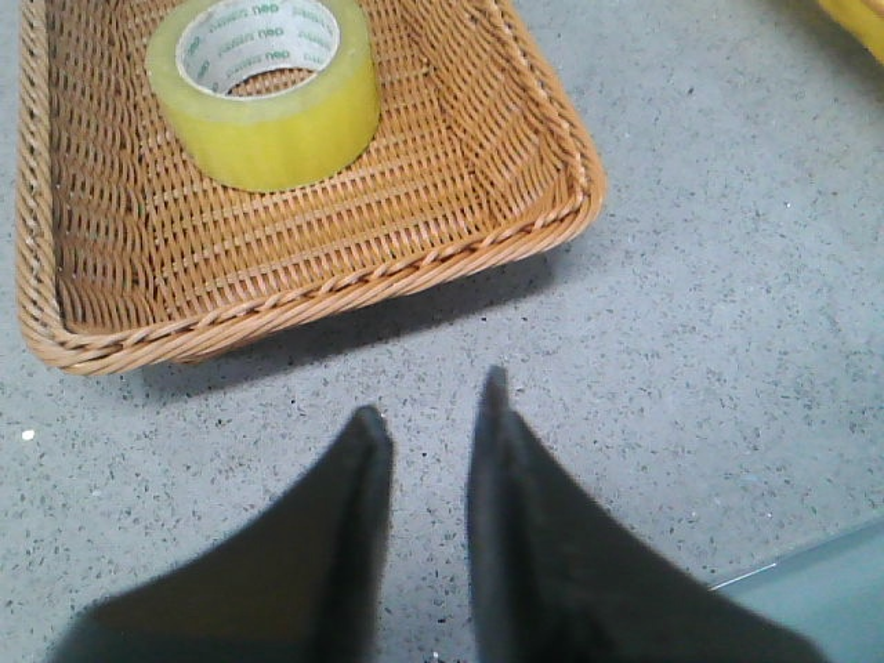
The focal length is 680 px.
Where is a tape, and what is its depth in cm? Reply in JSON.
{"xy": [278, 141], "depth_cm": 32.7}
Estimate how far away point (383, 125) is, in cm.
38.5
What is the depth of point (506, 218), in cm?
33.8
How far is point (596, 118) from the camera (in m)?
0.395
